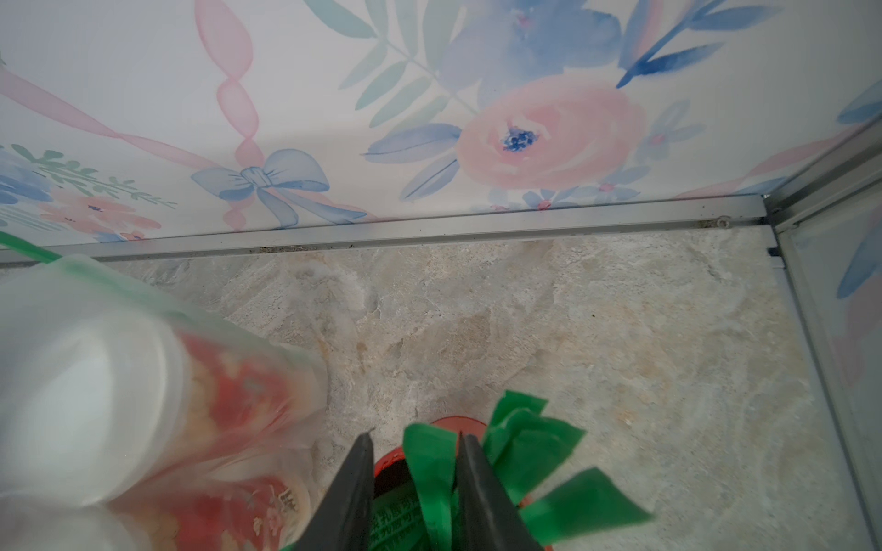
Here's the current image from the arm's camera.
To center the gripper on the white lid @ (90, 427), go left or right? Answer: left
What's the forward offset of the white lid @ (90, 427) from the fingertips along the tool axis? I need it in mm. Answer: ~33 mm
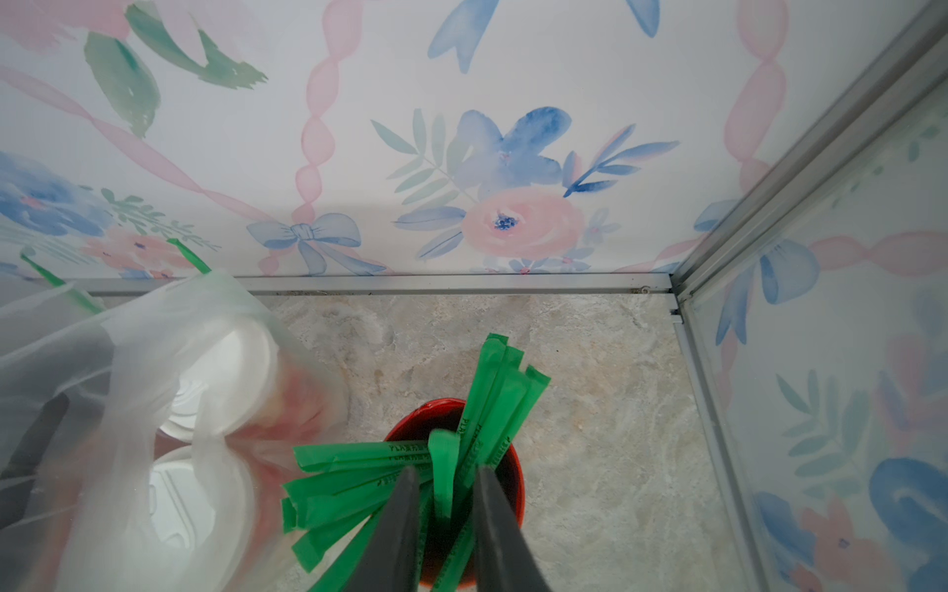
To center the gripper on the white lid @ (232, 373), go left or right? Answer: left
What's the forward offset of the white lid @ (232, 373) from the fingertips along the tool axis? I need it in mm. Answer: ~123 mm
